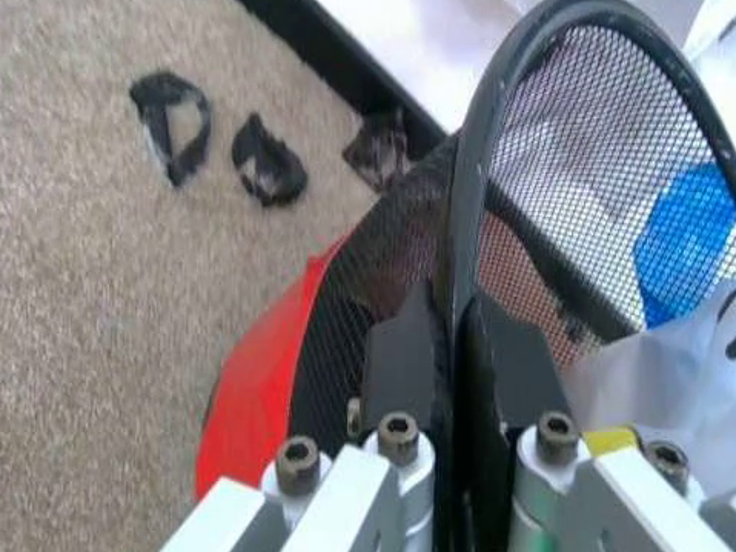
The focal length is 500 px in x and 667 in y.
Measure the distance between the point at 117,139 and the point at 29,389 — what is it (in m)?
0.143

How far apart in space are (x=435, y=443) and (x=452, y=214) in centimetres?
5.0

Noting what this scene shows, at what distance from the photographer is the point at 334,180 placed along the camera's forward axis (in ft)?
1.592

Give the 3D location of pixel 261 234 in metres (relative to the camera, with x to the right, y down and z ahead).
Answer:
(-0.087, -0.026, 0.427)

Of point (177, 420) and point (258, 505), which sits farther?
point (177, 420)

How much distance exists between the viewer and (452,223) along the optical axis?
0.125 meters

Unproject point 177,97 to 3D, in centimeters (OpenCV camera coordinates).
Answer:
(-14.8, -10.4, 40.8)

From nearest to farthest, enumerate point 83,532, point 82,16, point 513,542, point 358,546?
point 358,546 < point 513,542 < point 83,532 < point 82,16

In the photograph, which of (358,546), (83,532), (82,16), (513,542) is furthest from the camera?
(82,16)

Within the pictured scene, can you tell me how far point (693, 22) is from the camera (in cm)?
29.4

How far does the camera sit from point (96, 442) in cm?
32.5

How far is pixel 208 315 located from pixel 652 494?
358mm

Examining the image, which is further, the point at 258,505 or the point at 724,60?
the point at 724,60

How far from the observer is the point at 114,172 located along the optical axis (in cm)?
36.9

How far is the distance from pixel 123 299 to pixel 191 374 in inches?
2.34

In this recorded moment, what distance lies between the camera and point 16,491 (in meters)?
0.296

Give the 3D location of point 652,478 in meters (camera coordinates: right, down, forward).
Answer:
(0.042, 0.022, 0.069)

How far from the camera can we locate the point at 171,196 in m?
0.390

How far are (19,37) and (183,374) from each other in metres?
0.198

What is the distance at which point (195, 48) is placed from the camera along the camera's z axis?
428mm

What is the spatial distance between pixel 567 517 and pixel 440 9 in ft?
1.318

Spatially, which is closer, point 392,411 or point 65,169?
point 392,411

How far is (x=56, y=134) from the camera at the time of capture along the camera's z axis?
13.89 inches
